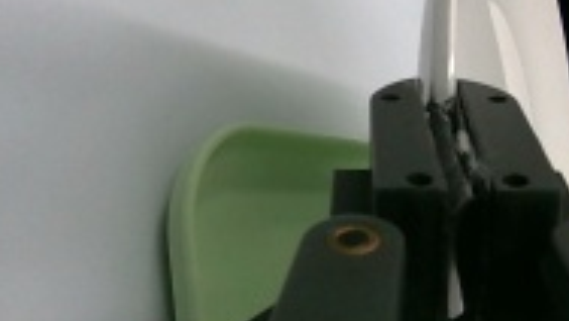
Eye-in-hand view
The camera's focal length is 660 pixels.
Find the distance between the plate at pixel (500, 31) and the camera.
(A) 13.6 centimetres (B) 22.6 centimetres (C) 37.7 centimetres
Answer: B
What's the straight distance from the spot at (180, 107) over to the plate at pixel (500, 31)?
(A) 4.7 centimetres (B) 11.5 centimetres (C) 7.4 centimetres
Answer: B
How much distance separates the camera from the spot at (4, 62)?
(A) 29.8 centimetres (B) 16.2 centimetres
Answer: B
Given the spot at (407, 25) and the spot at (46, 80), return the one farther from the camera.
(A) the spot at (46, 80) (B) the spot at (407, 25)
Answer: B
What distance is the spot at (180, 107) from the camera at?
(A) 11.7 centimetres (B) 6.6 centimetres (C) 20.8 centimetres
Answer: C
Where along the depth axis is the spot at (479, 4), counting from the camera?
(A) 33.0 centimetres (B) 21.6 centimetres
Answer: B
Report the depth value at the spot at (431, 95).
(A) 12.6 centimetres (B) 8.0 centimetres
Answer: A
